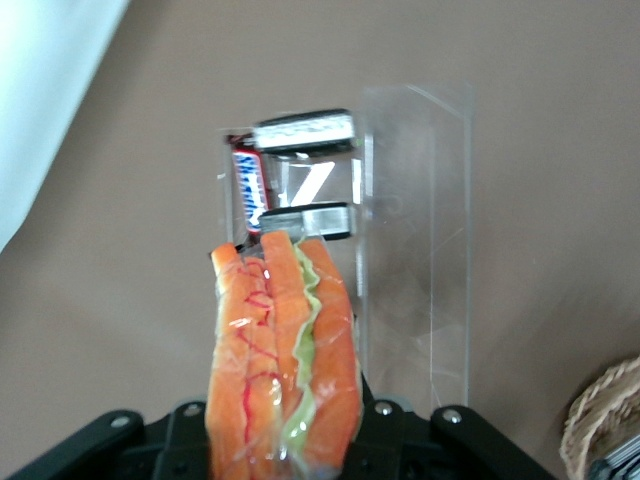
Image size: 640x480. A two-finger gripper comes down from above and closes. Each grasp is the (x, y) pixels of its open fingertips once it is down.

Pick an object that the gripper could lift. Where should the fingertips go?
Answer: [[306, 107], [315, 171]]

